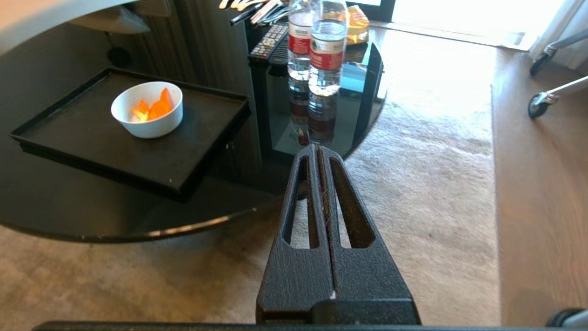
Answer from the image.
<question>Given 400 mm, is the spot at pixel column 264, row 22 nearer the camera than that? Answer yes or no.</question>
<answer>no</answer>
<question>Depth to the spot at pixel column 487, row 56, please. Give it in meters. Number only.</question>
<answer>1.583</answer>
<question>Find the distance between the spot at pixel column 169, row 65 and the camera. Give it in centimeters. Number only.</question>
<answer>71.9</answer>
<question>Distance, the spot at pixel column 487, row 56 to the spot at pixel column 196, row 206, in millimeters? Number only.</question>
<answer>1761</answer>
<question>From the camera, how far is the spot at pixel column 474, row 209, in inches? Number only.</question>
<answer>37.9</answer>
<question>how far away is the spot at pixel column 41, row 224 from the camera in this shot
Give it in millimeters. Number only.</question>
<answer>430</answer>
